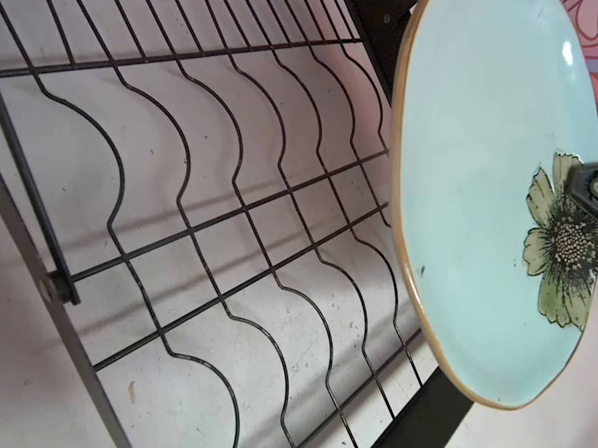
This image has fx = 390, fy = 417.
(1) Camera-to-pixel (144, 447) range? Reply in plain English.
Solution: The camera is separated from pixel (144, 447) by 0.195 meters.
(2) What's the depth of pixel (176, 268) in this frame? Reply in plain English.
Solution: The distance between the lens and pixel (176, 268) is 0.218 meters.
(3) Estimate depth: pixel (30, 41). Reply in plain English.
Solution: Seen from the camera, pixel (30, 41) lies at a depth of 0.216 meters.
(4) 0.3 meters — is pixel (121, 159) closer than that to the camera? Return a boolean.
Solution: True
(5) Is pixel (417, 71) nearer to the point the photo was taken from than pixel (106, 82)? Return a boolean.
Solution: True
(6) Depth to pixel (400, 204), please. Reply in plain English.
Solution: Seen from the camera, pixel (400, 204) lies at a depth of 0.129 meters.
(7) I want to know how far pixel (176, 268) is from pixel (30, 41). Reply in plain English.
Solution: From pixel (176, 268) to pixel (30, 41) it is 0.124 meters.
